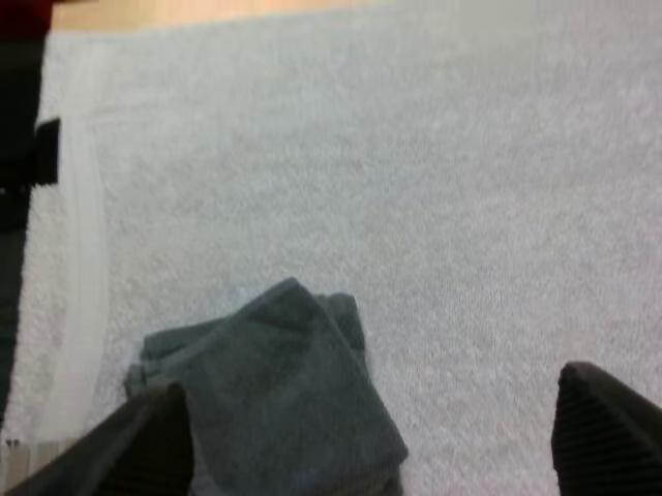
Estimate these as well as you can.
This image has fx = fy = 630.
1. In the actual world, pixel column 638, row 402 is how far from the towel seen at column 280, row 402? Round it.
Approx. 34 centimetres
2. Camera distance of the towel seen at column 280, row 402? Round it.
Approx. 41 centimetres
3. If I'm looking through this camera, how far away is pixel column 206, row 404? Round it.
Approx. 42 centimetres
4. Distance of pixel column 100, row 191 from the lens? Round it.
Approx. 56 centimetres
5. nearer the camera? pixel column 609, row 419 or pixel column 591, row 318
Pixel column 609, row 419
